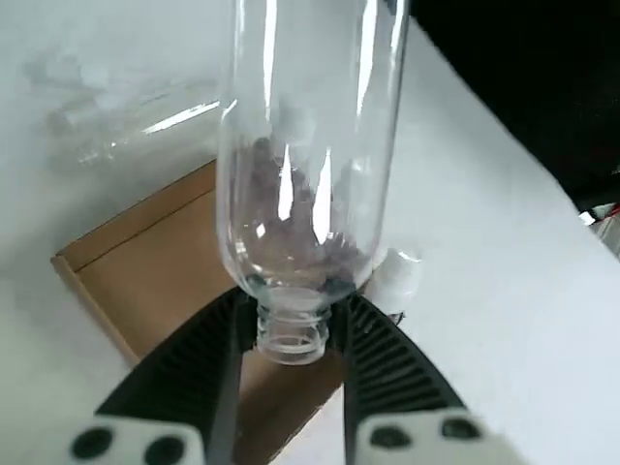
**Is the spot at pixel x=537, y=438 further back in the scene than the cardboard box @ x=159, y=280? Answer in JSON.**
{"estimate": true}

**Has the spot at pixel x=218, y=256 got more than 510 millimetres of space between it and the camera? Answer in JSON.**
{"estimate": false}

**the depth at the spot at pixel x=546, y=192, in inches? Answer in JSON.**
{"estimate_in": 18.1}

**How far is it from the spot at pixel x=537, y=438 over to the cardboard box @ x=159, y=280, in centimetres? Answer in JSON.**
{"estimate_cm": 32.3}

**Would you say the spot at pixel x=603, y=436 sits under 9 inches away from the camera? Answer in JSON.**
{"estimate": false}

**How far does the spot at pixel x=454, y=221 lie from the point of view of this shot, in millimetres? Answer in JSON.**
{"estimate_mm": 403}

